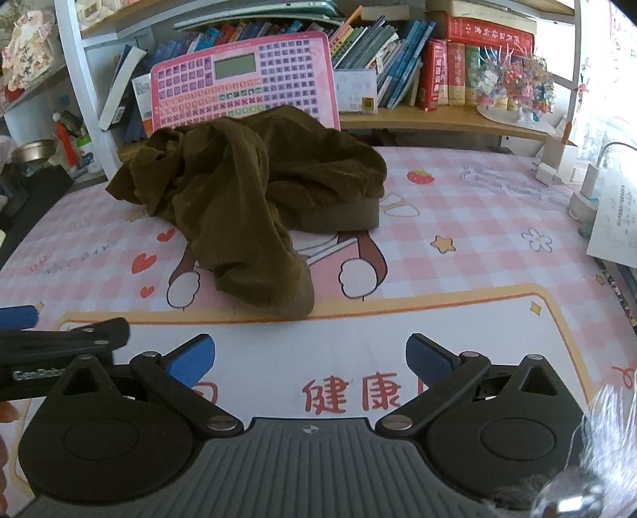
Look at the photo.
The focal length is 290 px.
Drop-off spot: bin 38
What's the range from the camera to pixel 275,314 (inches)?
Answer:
9.3 in
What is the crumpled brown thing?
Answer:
It is a crumpled piece of clothing or fabric.
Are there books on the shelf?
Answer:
Yes, a row of books stands on the shelf.
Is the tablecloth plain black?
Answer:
No, it has a pink and white checked pattern with printed pictures.
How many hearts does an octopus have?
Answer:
Three hearts
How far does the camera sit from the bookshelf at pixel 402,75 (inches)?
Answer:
17.4 in
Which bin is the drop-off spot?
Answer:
The drop-off spot is bin 38.
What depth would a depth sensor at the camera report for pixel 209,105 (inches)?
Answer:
16.7 in
